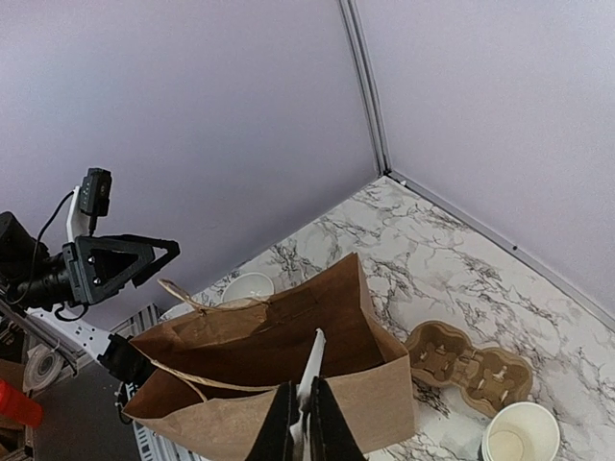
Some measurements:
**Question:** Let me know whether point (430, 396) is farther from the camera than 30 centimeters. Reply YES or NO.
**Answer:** YES

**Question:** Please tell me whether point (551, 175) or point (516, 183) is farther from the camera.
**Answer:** Point (516, 183)

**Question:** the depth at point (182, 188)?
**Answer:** Approx. 68.7 centimeters

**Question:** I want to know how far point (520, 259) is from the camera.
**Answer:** Approx. 56.4 centimeters

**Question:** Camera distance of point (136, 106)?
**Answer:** Approx. 55.5 centimeters

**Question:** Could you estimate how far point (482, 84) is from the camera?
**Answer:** Approx. 47.3 centimeters

